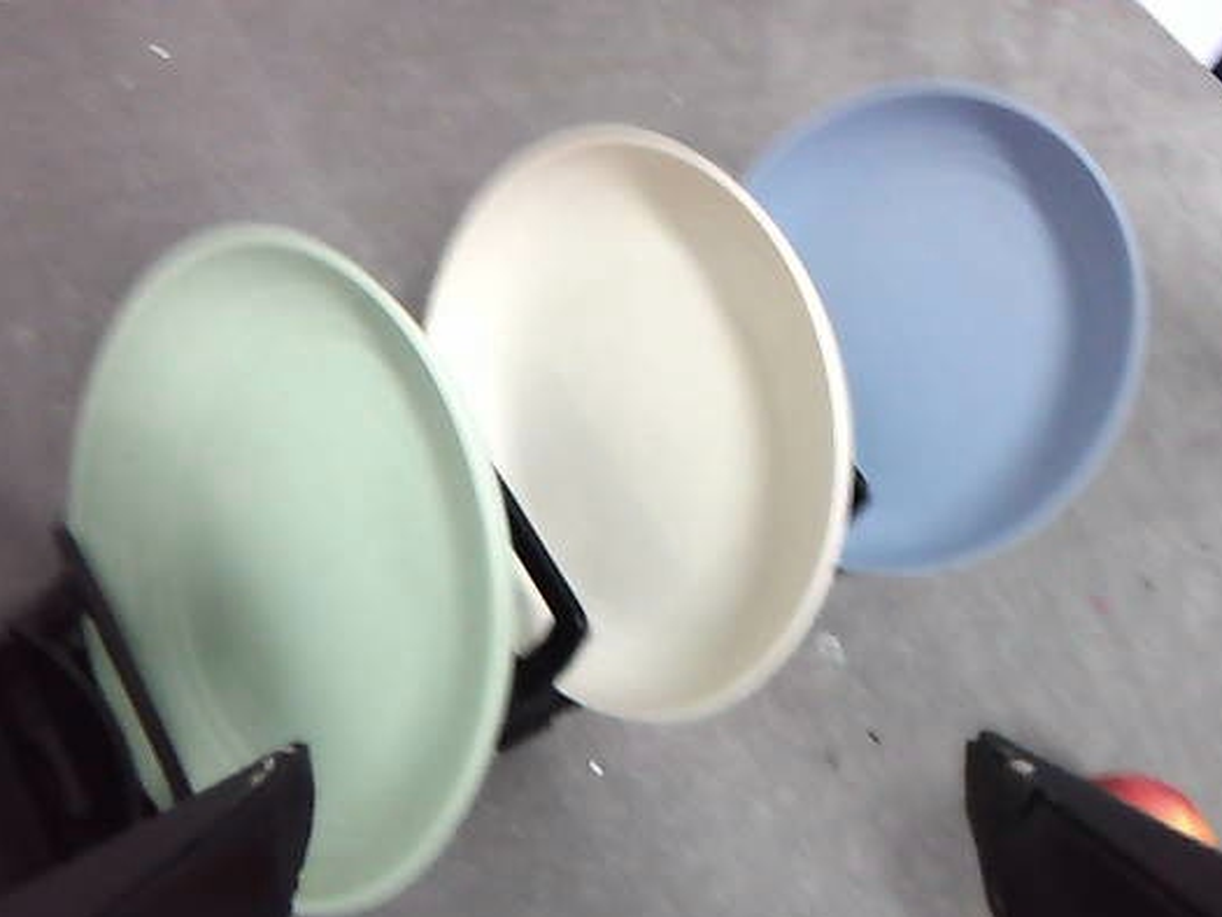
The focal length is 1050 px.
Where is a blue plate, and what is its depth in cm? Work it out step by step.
Position in the image: (962, 243)
Edges: (910, 87), (1022, 534)
Size in pixels = √((1022 − 910)² + (534 − 87)²) = 461 px
True size ≈ 18.9 cm
Depth = focal length × true size / size in pixels = 1050 × 18.9 / 461 = 43.0 cm
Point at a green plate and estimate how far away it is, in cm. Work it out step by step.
Position in the image: (285, 517)
Edges: (168, 257), (443, 845)
Size in pixels = √((443 − 168)² + (845 − 257)²) = 649 px
True size ≈ 20.5 cm
Depth = focal length × true size / size in pixels = 1050 × 20.5 / 649 = 33.2 cm
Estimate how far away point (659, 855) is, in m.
0.417
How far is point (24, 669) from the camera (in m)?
0.364
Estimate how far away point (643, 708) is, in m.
0.391
